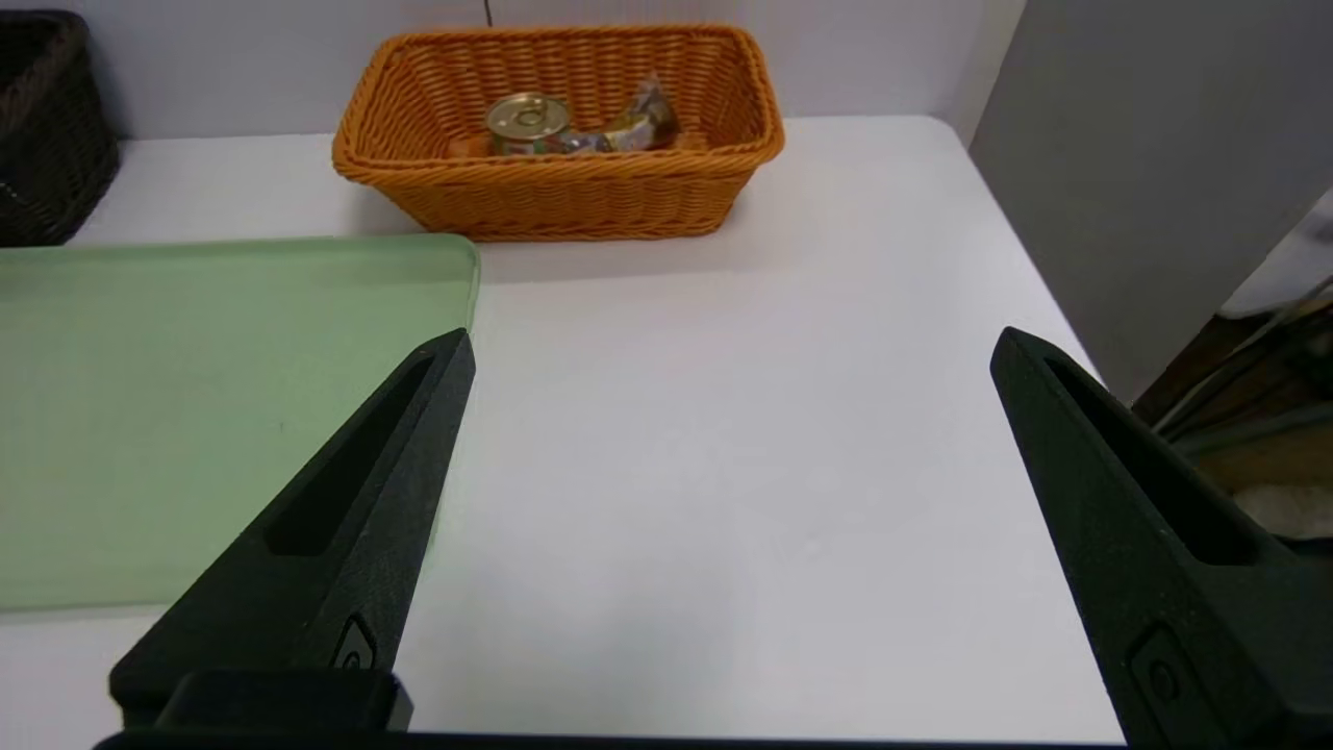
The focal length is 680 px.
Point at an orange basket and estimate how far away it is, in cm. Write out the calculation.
Position in the image: (650, 194)
Edge pixels: (335, 139), (782, 129)
Size in the image = sqrt((782 - 335)^2 + (139 - 129)^2) = 447 px
Actual size: about 28.8 cm
Depth = focal length * actual size / size in the image = 680 * 28.8 / 447 = 43.8 cm
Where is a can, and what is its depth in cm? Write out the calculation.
Position in the image: (529, 116)
Edge pixels: (486, 124), (569, 122)
Size in the image = sqrt((569 - 486)^2 + (124 - 122)^2) = 83 px
Actual size: about 6.1 cm
Depth = focal length * actual size / size in the image = 680 * 6.1 / 83 = 50.0 cm
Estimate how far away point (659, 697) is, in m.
0.30
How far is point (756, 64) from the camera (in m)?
0.50
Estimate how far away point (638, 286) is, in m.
0.47
